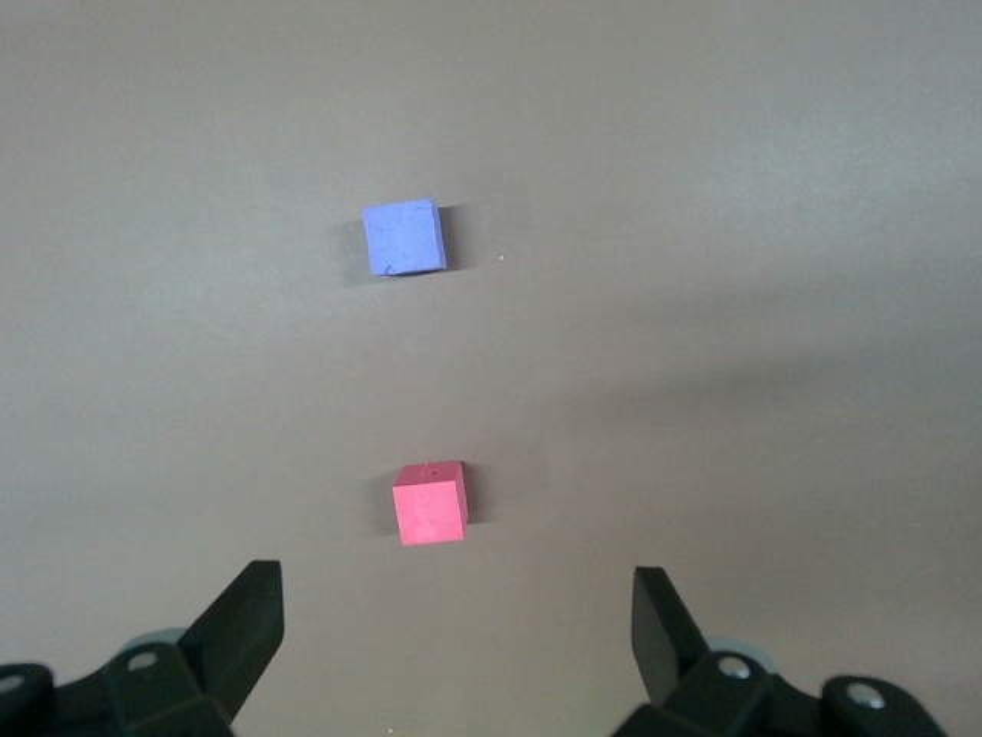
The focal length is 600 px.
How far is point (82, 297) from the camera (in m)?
0.585
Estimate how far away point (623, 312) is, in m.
0.580
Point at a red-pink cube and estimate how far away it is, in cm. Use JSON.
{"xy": [431, 499], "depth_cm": 55.4}
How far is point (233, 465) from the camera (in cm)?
61.2
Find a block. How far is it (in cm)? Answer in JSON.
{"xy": [404, 234], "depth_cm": 51.4}
